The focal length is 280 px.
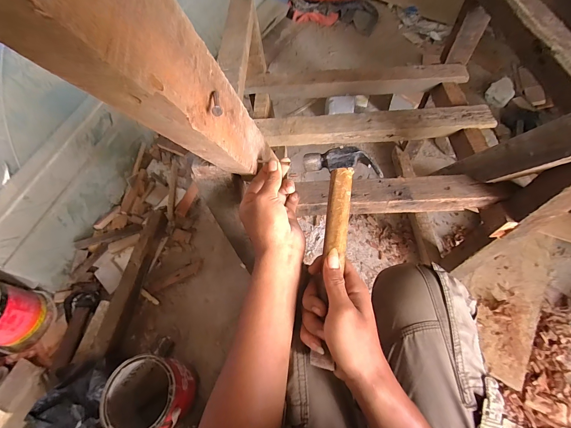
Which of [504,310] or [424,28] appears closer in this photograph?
[504,310]

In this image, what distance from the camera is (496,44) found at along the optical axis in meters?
1.191

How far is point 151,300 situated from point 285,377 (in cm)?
65.7

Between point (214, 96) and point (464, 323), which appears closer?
point (214, 96)

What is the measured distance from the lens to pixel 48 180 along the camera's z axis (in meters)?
0.858

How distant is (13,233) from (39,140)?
28.6 cm

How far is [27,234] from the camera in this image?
803mm

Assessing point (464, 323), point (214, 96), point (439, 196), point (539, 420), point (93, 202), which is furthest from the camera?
point (93, 202)

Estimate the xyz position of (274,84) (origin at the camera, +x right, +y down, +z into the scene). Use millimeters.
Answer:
(-29, -333, 717)

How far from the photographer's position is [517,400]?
2.135ft

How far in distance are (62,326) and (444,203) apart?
1.022m

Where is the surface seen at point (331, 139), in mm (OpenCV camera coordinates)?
(106, -171, 644)

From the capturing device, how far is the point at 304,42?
1.425 metres

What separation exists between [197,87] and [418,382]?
39.9 cm

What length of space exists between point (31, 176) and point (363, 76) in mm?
990

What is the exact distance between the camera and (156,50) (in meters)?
0.139

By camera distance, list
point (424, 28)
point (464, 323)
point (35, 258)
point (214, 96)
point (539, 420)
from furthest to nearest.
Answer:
point (424, 28), point (35, 258), point (539, 420), point (464, 323), point (214, 96)

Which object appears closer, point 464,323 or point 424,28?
point 464,323

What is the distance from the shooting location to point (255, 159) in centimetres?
36.1

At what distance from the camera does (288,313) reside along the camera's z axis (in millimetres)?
306

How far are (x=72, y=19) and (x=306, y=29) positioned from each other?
165.7cm

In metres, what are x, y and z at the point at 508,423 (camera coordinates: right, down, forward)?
(0.502, 0.472, 0.638)

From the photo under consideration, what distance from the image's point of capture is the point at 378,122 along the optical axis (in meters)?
0.628
